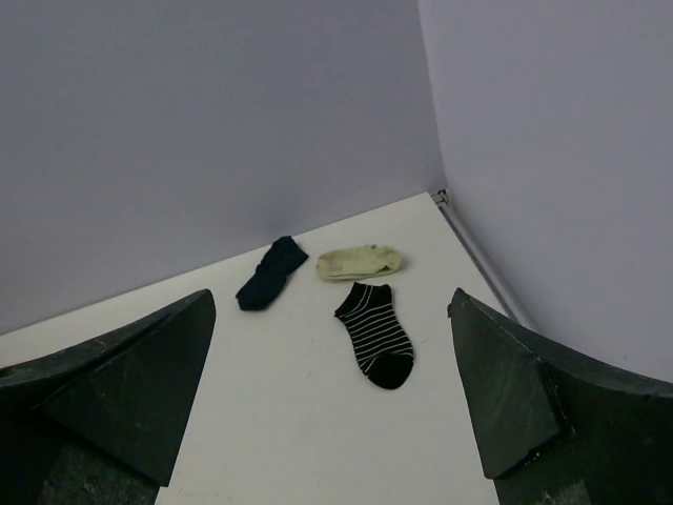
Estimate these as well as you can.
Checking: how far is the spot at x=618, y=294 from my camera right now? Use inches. 15.5 in.
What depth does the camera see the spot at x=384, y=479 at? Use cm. Looks like 47.5 cm.
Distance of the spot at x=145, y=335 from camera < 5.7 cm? No.
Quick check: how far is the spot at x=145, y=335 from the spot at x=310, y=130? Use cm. About 69.8 cm apart.
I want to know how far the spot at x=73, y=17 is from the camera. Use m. Maybe 0.592 m.
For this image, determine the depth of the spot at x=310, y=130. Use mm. About 756 mm.
